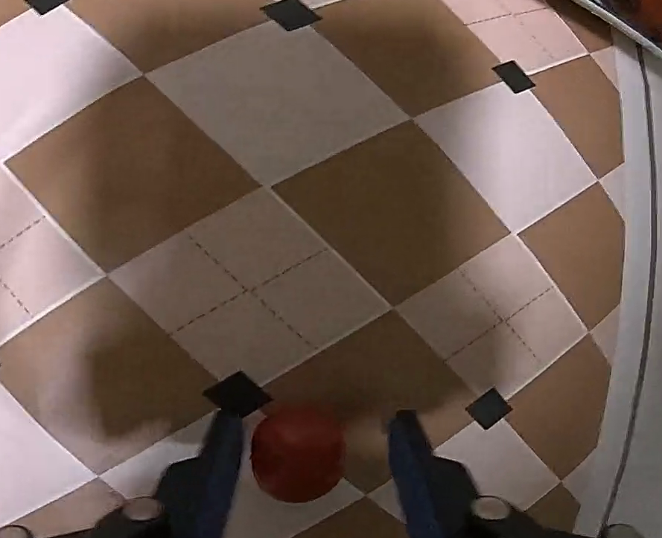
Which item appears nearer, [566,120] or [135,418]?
[135,418]

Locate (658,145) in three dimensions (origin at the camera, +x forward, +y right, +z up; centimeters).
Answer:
(17.0, 15.5, 6.1)

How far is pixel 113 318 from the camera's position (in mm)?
116

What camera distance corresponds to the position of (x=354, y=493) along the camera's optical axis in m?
0.131

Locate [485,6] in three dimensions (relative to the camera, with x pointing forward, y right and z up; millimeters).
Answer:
(148, 60, 102)

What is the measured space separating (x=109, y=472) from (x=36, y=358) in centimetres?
4.0

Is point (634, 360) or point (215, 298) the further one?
point (634, 360)

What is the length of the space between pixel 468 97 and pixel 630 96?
0.315ft

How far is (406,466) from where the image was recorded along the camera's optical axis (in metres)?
0.096

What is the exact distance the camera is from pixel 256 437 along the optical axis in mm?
112

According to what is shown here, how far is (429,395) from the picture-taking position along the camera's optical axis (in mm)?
137

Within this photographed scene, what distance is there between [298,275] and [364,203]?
2.9 centimetres

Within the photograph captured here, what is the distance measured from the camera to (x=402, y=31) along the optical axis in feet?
0.456

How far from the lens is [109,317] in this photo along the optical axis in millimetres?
116

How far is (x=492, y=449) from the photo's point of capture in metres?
0.143

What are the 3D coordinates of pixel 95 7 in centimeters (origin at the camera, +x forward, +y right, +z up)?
(11.5, -7.4, 8.6)

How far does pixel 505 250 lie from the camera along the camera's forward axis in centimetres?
14.5

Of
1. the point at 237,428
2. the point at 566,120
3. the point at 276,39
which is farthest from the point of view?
the point at 566,120

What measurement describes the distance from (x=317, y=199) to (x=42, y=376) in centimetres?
9.6

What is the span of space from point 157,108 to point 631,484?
9.63 inches

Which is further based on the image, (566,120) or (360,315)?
(566,120)

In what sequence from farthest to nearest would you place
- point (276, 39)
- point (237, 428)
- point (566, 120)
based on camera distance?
point (566, 120)
point (276, 39)
point (237, 428)

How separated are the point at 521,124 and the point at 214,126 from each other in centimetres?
10.6
